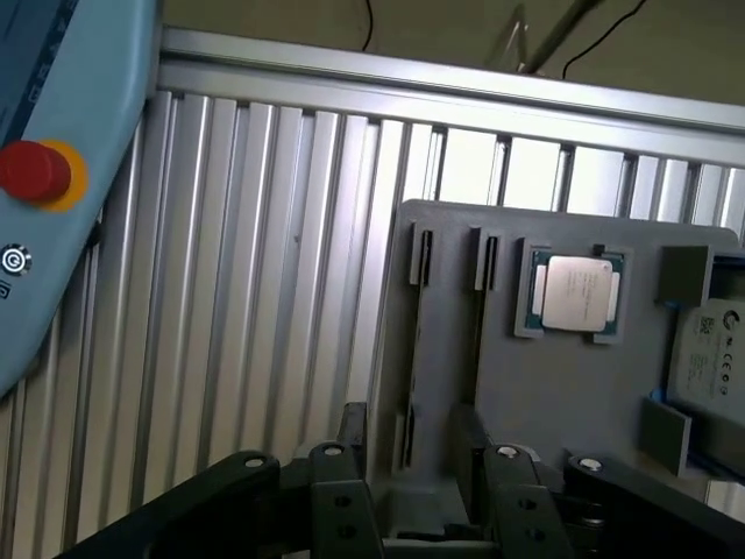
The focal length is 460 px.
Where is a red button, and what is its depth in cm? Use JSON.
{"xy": [35, 171], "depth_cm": 21.8}
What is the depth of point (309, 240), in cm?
28.2
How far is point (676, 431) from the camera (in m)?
0.247
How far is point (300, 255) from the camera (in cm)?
28.2
